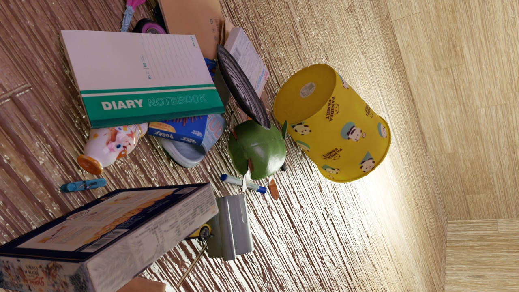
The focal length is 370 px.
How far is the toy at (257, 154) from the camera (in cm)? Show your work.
Endpoints: (273, 124), (273, 198)
Actual size ≈ 15.2 cm
Apparent size = 198 − 124 = 74 px
Distance from the camera = focal length × actual size / apparent size = 370 × 15.2 / 74 = 76.0 cm
